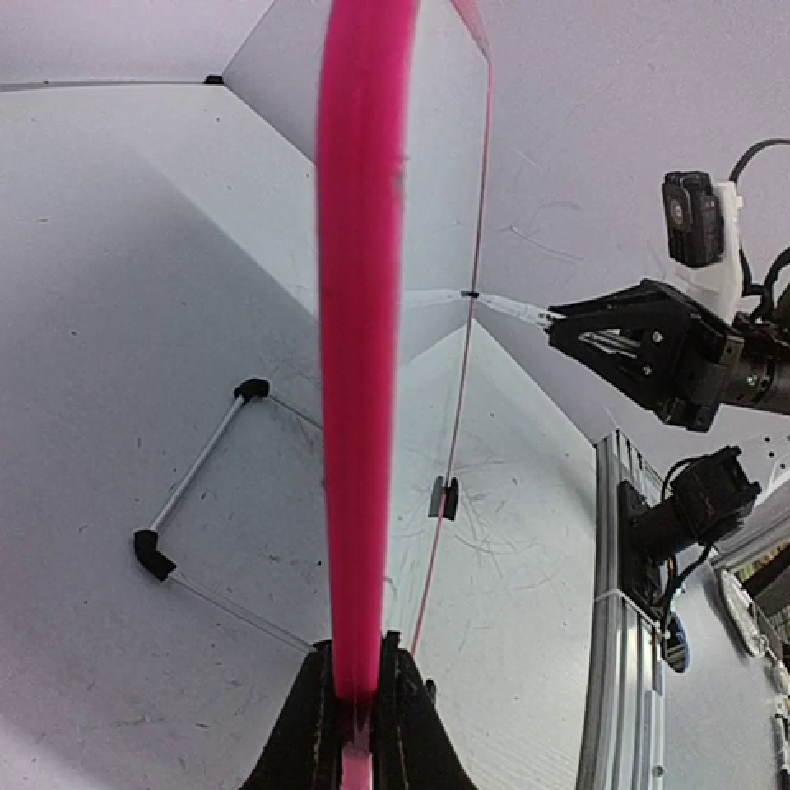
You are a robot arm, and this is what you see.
Query: Distance of the pink bar at (371, 32) from the gripper fingertips? Report lengths in cm. Tell me briefly.
Result: Close to 9.7 cm.
